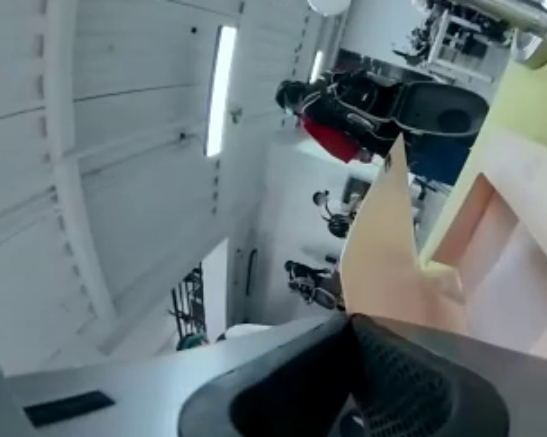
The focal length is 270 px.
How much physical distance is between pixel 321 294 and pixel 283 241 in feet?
4.024

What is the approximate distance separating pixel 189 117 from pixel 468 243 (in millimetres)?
2883

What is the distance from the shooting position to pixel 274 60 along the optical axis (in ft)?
11.985

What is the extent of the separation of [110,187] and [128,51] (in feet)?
3.516

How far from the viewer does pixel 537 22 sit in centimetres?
18.9

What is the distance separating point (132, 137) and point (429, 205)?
355.8 centimetres

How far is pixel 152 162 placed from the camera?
2.555 meters

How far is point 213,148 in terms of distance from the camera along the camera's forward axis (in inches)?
104.00

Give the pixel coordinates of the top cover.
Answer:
(384, 243)

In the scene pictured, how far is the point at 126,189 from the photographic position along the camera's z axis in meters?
2.412

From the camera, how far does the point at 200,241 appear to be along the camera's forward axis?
3.671 meters

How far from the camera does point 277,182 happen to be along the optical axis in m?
4.774

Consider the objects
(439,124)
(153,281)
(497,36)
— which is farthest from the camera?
(153,281)

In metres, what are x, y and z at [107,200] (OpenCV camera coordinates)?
(-1.404, -0.121, 2.256)

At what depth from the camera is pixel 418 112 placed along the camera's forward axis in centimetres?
111.1

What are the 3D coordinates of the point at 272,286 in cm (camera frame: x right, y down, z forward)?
(-4.6, 141.1, 571.2)

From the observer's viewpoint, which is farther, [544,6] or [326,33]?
[326,33]
